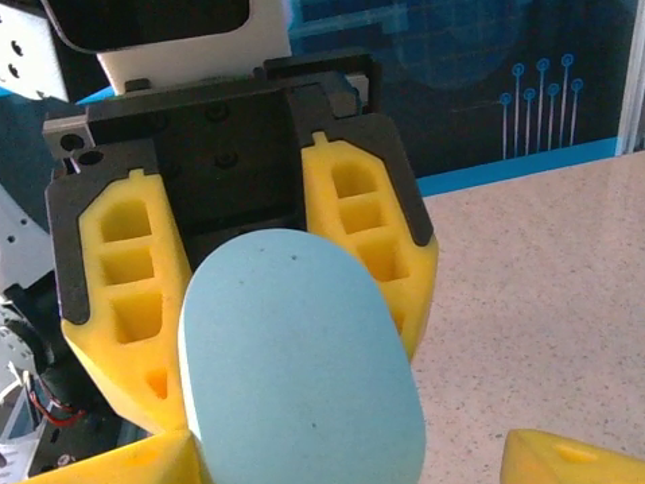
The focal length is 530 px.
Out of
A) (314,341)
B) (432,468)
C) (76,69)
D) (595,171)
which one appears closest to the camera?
(314,341)

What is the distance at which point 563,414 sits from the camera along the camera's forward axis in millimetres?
418

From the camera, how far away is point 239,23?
125 millimetres

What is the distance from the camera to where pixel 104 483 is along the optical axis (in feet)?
0.23

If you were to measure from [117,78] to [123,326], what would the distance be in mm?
74

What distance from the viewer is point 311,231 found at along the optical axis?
0.451 ft

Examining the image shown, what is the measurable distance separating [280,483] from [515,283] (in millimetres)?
527

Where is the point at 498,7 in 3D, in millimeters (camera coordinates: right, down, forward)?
(236, -313, 701)

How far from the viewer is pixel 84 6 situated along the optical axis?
0.363ft

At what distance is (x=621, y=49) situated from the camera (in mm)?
751

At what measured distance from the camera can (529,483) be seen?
7.7 cm

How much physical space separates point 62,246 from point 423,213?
83mm

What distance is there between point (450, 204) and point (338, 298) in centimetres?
64.6

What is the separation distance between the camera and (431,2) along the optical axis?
0.69 meters

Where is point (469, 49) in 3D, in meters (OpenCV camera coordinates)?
(0.203, -0.265, 0.725)

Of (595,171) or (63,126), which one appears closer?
(63,126)

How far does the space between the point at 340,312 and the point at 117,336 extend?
0.156 feet

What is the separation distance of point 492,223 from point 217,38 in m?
0.57

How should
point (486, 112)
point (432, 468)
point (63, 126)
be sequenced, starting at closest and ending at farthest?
point (63, 126) < point (432, 468) < point (486, 112)

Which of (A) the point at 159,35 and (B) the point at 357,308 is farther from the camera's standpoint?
(A) the point at 159,35

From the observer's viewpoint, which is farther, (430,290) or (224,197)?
(224,197)

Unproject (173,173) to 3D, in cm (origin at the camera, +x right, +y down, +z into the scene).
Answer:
(-4.2, -1.9, 15.3)

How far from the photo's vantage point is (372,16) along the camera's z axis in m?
0.69
